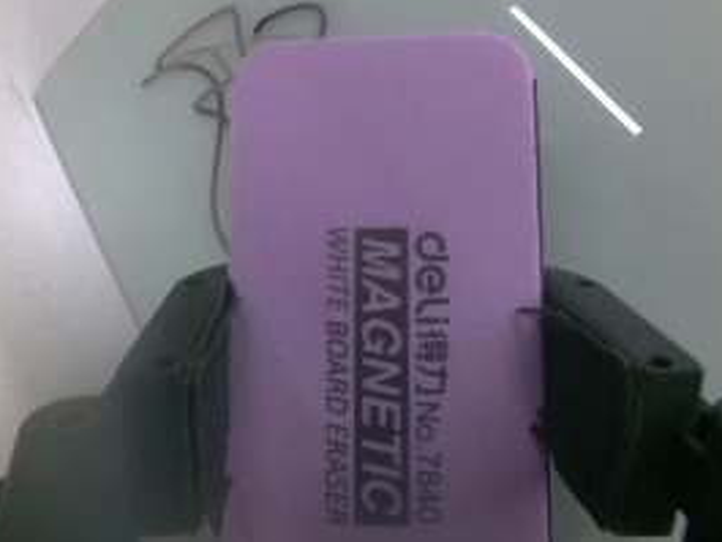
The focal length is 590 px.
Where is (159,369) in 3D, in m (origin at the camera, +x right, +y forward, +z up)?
(-0.024, 0.069, -0.012)

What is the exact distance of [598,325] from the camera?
0.08m

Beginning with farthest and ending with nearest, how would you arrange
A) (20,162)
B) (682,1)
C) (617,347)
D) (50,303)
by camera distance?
(20,162) > (50,303) > (682,1) > (617,347)

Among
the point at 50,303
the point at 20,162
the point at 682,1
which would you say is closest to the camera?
the point at 682,1

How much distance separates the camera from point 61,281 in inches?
6.04

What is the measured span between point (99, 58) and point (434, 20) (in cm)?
10.4

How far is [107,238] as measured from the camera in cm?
16.6

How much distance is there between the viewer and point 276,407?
0.269 feet

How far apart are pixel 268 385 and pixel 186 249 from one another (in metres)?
0.08

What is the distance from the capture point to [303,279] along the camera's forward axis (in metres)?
0.08

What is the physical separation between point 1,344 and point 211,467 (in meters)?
0.09

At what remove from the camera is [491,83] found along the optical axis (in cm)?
8.6

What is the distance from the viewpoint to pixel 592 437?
0.07 metres

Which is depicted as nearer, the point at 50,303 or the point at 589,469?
the point at 589,469

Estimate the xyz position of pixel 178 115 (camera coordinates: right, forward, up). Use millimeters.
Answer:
(-50, 158, 42)

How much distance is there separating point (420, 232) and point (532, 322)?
1.9 centimetres

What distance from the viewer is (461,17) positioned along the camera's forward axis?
127 mm

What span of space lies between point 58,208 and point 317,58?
11.2 centimetres

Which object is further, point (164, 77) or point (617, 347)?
point (164, 77)

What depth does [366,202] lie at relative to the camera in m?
0.09

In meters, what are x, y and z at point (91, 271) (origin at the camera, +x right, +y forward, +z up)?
(-0.075, 0.161, 0.000)

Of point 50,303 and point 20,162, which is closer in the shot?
point 50,303

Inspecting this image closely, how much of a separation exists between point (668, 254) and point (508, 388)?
0.05 meters
